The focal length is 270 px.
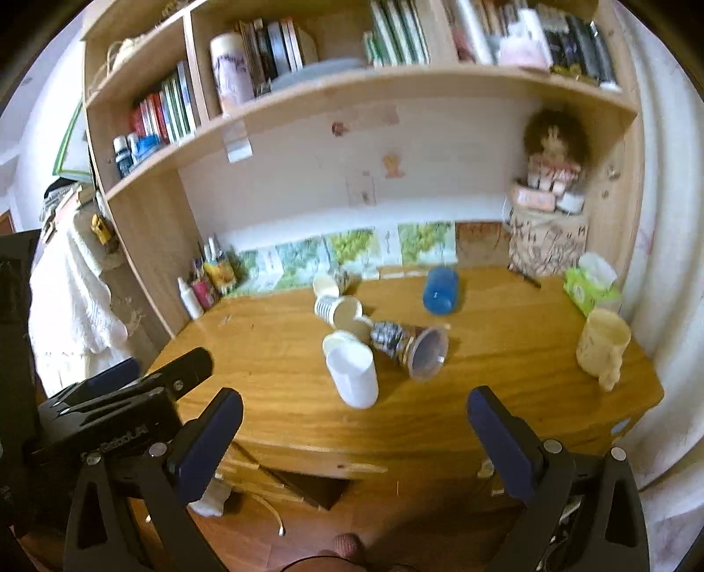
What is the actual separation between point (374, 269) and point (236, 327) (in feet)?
1.28

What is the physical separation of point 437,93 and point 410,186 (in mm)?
252

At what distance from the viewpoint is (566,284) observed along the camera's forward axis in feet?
1.56

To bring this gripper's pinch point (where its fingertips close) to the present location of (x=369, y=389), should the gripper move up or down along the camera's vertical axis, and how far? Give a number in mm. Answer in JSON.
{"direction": "down", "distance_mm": 70}

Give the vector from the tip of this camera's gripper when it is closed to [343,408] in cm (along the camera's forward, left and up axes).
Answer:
(26.2, 2.0, -11.2)

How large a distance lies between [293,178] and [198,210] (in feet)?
1.13

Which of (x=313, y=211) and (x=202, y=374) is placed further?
(x=313, y=211)

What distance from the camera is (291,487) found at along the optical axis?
0.61 meters

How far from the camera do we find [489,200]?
60.0cm

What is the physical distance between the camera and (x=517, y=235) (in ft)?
1.84

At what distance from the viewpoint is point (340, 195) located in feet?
2.15

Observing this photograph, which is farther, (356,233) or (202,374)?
(356,233)

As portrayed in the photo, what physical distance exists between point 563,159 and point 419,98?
0.36 m

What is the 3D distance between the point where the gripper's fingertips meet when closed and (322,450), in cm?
26.9

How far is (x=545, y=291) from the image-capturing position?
1.674 ft

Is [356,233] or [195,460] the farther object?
[356,233]

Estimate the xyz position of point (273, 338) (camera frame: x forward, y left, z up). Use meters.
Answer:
(0.567, 0.179, -0.060)

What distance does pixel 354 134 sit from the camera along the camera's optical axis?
553 mm

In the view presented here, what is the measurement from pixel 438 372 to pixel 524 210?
0.42 metres

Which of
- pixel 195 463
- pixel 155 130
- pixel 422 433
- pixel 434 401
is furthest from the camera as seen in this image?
pixel 155 130

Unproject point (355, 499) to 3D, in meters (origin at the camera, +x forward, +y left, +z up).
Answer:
(0.846, 0.004, -0.711)

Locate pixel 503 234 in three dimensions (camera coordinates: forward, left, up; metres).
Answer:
(0.645, -0.401, 0.208)

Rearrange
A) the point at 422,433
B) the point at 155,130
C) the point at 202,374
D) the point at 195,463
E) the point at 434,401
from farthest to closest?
the point at 155,130
the point at 434,401
the point at 422,433
the point at 202,374
the point at 195,463

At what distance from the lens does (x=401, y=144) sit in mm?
556

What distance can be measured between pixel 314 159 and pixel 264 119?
0.21m

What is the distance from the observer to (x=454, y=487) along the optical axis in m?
0.80

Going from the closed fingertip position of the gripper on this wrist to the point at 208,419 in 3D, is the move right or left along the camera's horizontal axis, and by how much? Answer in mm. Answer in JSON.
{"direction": "left", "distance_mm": 53}
